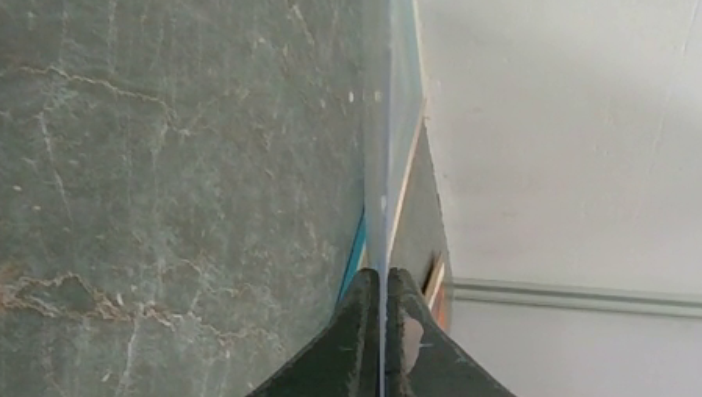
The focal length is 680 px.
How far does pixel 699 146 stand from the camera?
672 mm

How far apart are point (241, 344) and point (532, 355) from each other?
79.2cm

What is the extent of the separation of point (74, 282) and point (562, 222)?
0.751 metres

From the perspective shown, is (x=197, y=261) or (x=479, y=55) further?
(x=479, y=55)

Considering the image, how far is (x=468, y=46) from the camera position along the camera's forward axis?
616 mm

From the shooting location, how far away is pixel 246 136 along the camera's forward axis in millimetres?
274

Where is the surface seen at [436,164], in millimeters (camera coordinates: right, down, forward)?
(101, -39, 782)

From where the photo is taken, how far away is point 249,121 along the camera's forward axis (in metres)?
0.278

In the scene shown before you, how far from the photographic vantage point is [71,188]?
0.175 metres

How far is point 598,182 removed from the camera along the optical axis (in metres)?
0.758

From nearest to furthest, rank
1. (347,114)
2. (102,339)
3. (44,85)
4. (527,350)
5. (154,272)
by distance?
1. (44,85)
2. (102,339)
3. (154,272)
4. (347,114)
5. (527,350)

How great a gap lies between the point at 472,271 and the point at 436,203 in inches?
9.97

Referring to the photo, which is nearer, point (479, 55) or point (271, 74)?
point (271, 74)

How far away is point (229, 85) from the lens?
0.845 feet

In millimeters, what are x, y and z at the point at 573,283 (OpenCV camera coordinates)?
(331, 127, 987)

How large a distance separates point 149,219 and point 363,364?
13.5 cm

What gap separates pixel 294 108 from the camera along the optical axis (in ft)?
1.064

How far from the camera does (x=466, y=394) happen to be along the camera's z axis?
81 millimetres

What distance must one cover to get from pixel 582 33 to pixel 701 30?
97mm

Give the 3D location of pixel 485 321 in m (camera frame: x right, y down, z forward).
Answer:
(0.207, 0.189, 1.027)

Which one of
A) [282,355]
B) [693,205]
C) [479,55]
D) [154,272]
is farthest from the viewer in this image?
[693,205]

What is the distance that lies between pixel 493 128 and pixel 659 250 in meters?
0.328

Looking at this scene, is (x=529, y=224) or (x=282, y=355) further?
(x=529, y=224)
